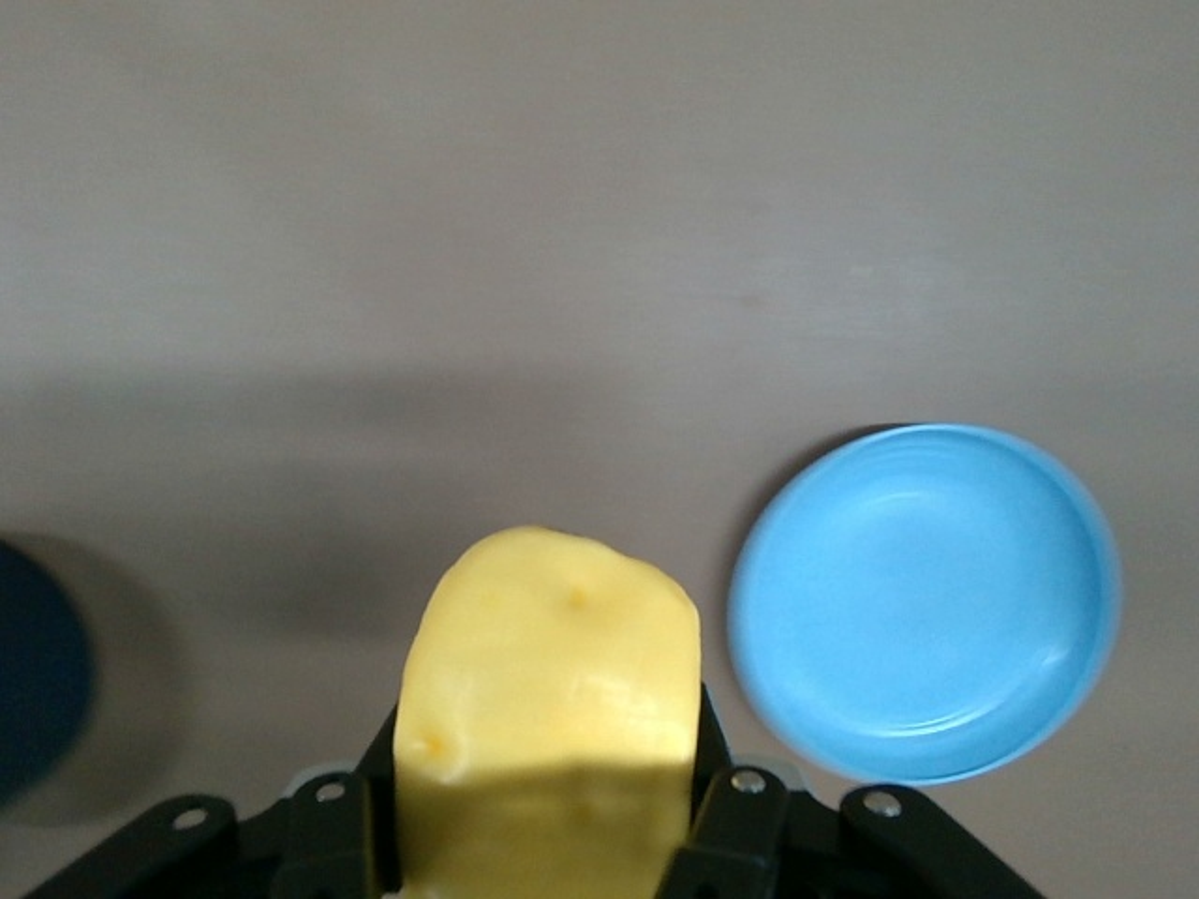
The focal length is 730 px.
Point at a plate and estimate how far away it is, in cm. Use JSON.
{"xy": [926, 594], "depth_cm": 38.7}
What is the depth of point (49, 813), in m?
0.420
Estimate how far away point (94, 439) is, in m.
0.385
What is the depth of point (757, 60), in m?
0.355
